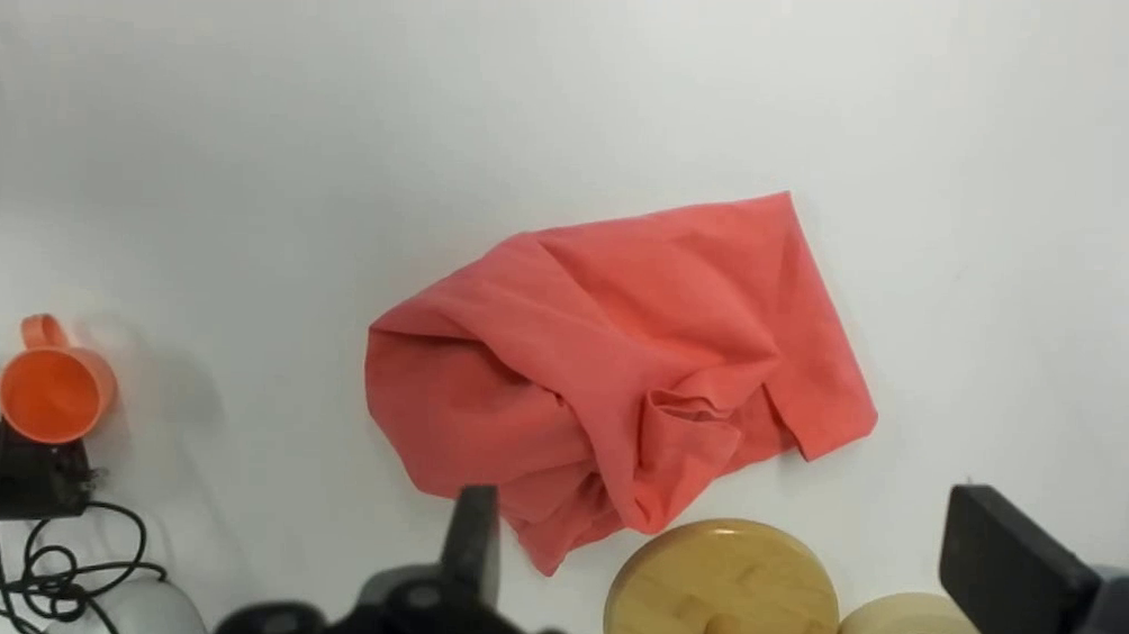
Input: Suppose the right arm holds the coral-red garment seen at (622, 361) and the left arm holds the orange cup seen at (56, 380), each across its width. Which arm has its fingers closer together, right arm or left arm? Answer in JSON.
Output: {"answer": "left arm"}
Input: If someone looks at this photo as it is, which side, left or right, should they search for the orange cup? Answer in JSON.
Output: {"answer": "left"}
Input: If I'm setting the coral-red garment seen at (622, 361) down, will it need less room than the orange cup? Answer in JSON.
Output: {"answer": "no"}
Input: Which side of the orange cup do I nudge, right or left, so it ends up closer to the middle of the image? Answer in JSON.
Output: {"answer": "left"}
